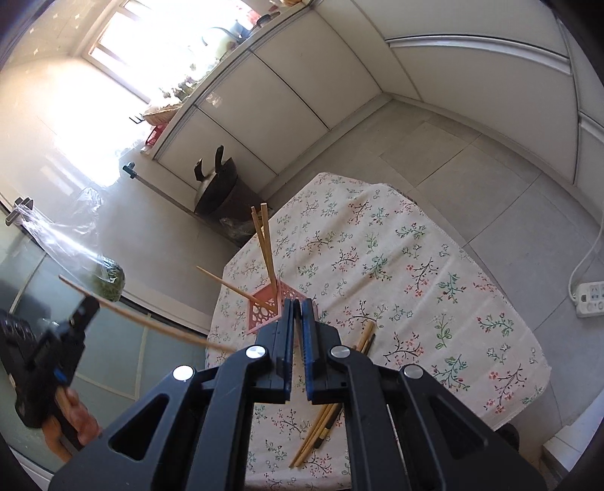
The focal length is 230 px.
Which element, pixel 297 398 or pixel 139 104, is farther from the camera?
pixel 139 104

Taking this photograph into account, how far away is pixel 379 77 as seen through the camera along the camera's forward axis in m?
0.913

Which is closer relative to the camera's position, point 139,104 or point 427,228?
point 427,228

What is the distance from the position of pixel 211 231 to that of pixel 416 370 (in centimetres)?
123.3

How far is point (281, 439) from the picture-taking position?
0.295 metres

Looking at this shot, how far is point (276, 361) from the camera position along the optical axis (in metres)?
0.077

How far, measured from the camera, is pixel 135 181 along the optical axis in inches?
35.11

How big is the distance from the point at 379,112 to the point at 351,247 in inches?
43.41

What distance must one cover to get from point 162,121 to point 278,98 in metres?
0.664

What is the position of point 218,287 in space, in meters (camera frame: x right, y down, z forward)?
(-0.356, 0.169, 0.983)

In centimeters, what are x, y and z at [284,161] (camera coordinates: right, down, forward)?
(-8.2, -50.9, 128.1)

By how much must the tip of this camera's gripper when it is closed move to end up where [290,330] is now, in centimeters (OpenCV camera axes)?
(-0.4, -0.3, -3.5)

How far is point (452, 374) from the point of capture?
0.201 meters

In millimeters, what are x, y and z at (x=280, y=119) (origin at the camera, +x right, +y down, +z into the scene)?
(-95, -693, 1100)

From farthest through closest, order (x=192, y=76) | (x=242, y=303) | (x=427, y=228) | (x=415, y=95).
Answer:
1. (x=192, y=76)
2. (x=415, y=95)
3. (x=242, y=303)
4. (x=427, y=228)

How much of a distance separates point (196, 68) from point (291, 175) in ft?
3.772

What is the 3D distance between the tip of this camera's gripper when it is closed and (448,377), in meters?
0.223

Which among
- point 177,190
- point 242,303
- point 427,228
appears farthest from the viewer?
point 177,190

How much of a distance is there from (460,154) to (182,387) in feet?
3.004

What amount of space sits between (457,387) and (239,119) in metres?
1.311

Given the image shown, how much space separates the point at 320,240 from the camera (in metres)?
0.482

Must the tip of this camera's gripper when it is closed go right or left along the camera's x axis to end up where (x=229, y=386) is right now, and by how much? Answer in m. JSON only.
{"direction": "left", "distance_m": 0.022}

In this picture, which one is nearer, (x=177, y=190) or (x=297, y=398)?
(x=297, y=398)

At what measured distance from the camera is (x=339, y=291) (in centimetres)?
38.7

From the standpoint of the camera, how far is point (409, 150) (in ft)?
2.661

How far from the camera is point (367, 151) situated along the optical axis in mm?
1006

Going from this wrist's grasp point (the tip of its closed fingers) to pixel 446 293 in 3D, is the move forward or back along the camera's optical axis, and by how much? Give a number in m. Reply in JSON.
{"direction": "forward", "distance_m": 0.129}
